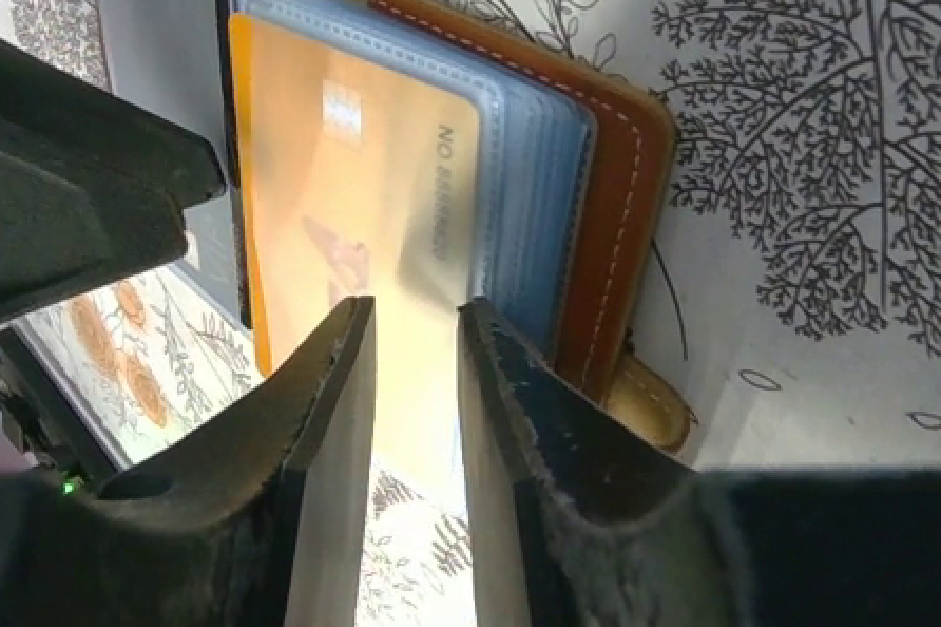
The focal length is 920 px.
How far does the hand have to reach forward to get level with the orange-gold card? (Unit: centimeters) Just the number.
=> 2.5
lateral offset of the orange-gold card from the gripper fingers? (Unit: centimeters) Just the number. Count right as positive.
=> -1.0
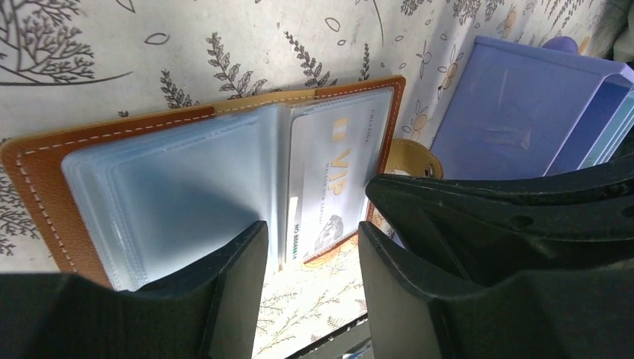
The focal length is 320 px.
lateral offset of the leather cover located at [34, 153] from the gripper fingers? (Unit: centimeters) Just the number. Positive means right.
=> -7.6
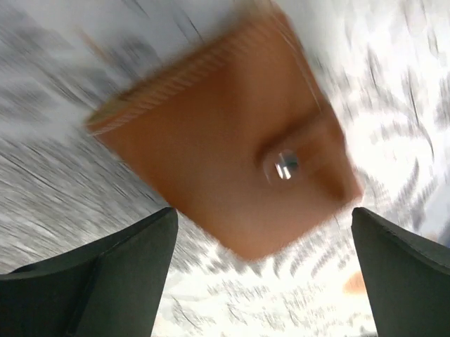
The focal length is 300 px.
lateral offset of the card holder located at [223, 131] from the gripper fingers? (Unit: centimeters) Just the number. Positive means right.
=> -1.5
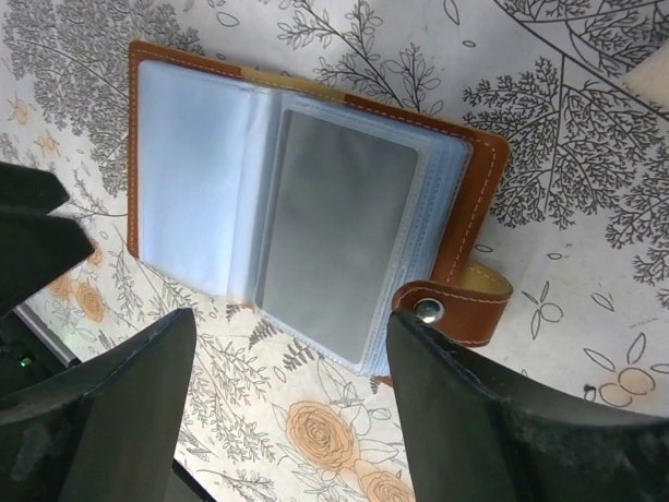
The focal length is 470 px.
lateral offset of the card holder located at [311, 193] from the gripper fingers? (Unit: centimeters) Just the number. Positive means right.
=> 0.8
